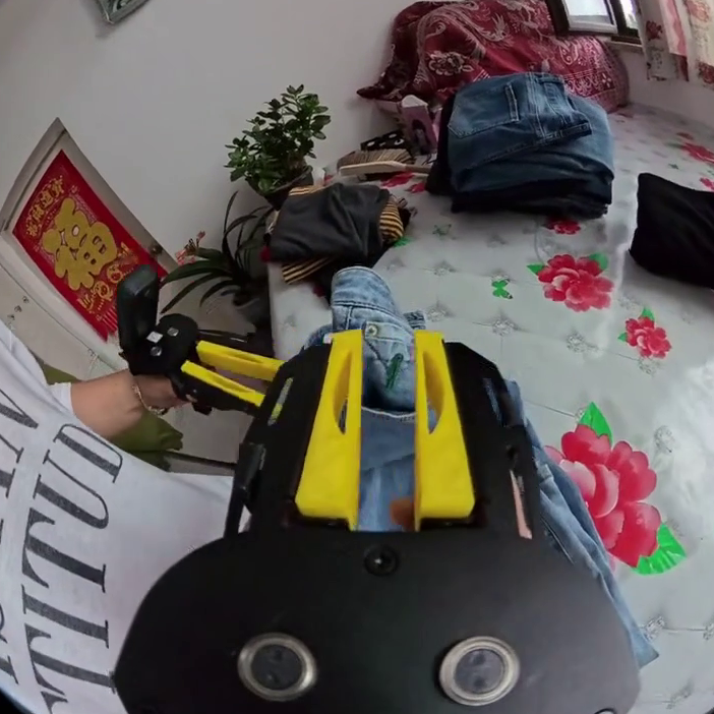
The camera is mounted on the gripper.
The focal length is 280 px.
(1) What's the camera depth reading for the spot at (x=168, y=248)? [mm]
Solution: 1106 millimeters
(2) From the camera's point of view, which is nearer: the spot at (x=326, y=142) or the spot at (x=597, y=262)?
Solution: the spot at (x=597, y=262)
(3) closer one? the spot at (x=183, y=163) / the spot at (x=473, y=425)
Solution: the spot at (x=473, y=425)
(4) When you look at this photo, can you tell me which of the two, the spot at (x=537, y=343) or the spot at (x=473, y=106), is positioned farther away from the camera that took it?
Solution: the spot at (x=473, y=106)
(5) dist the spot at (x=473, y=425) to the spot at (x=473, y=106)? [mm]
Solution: 630 millimeters
